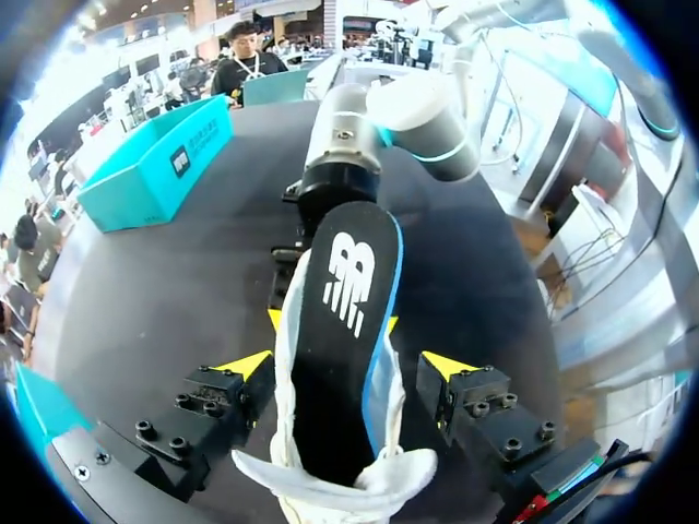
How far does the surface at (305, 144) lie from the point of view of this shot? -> Approx. 477 mm
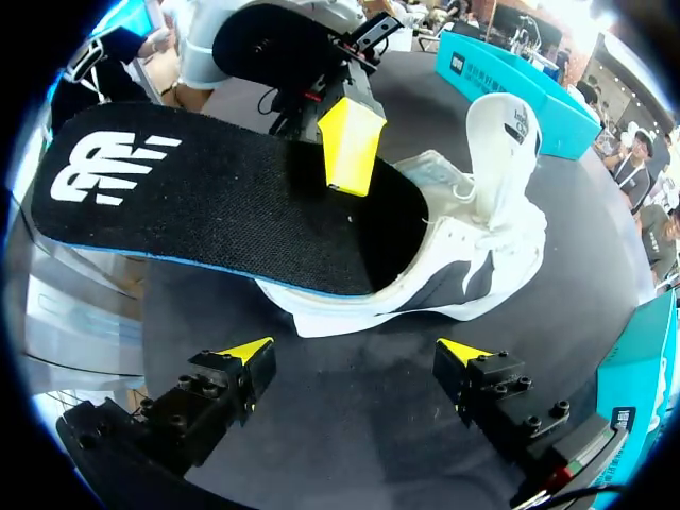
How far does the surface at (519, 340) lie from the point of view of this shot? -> Approx. 188 mm
